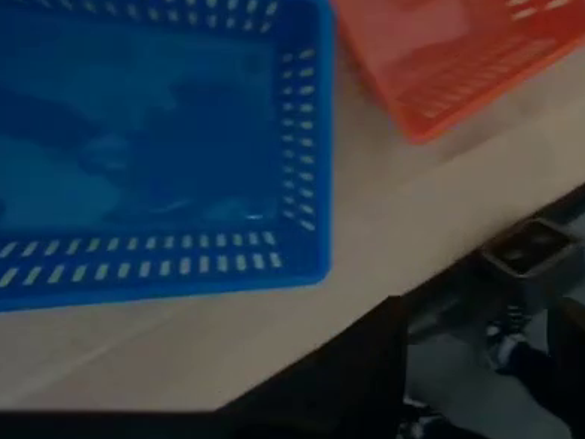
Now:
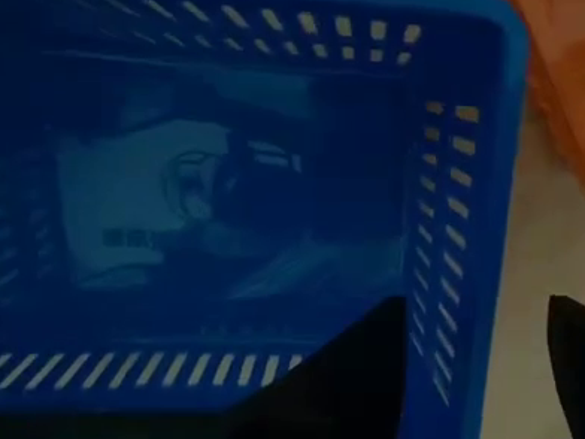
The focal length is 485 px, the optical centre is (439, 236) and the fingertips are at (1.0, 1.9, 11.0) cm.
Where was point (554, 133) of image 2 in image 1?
[363, 78]
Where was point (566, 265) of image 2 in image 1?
[380, 159]
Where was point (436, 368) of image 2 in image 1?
[301, 227]
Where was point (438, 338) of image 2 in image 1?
[301, 208]
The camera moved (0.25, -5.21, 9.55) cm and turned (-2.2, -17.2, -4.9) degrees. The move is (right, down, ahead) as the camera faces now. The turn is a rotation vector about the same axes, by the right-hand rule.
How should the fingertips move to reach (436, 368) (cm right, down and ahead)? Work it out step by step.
In image 1: (301, 227)
Lens distortion: small
Corrected for the turn = (301, 227) rotated by (2.2, 17.2, 4.9) degrees = (452, 204)
Disparity in y = 204 - 368 = -164 px
Pixels from centre = 204 - 236 = -32 px
Depth = (focal length × move down - pixels from centre × move ahead) / disparity = (485 × (-5.21) - (-32) × 9.55) / (-164) = (-2526.85 - (-305.6)) / (-164) = -2221.25 / (-164) = 13.5 cm
Right of the camera = (x - centre x) × depth / focal length = (436 - 439) × 13.5 / 485 = -0.1 cm
Down from the camera = (y - centre y) × depth / focal length = (368 - 236) × 13.5 / 485 = 3.7 cm
Offset = (right, down, depth) - fingertips = (-0.1, 3.7, 13.5) - (1.0, 1.9, 11.0) = (-1.1, 1.8, 2.5) cm
Between the fingers? no
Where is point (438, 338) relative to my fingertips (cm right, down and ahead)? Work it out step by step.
In image 1: (301, 208)
Lens distortion: small
Corrected for the turn = (301, 208) rotated by (2.2, 17.2, 4.9) degrees = (453, 185)
Disparity in y = 185 - 338 = -153 px
Pixels from centre = 185 - 236 = -51 px
Depth = (focal length × move down - pixels from centre × move ahead) / disparity = (485 × (-5.21) - (-51) × 9.55) / (-153) = (-2526.85 - (-487.05)) / (-153) = -2039.8 / (-153) = 13.3 cm
Right of the camera = (x - centre x) × depth / focal length = (438 - 439) × 13.3 / 485 = 0.0 cm
Down from the camera = (y - centre y) × depth / focal length = (338 - 236) × 13.3 / 485 = 2.8 cm
Offset = (right, down, depth) - fingertips = (0.0, 2.8, 13.3) - (1.0, 1.9, 11.0) = (-1.0, 0.9, 2.3) cm
Between the fingers? no
